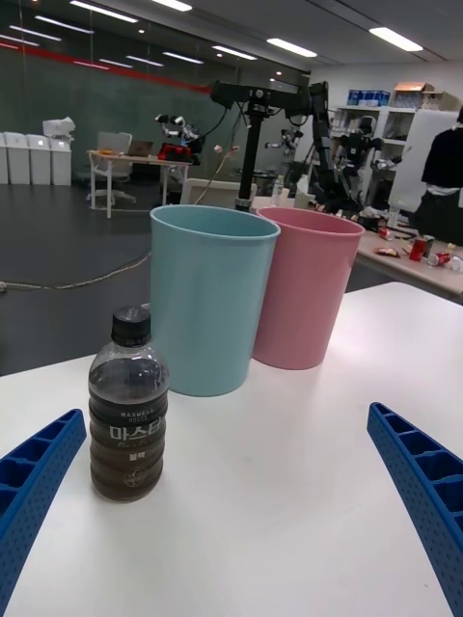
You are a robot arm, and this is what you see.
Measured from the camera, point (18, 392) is 46.3 cm away.
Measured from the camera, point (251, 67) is 661.6 cm away.
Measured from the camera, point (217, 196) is 200.9 cm away.
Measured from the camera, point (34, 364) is 180.7 cm away.
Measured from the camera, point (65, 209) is 471.6 cm away.
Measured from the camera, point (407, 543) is 33.6 cm away.
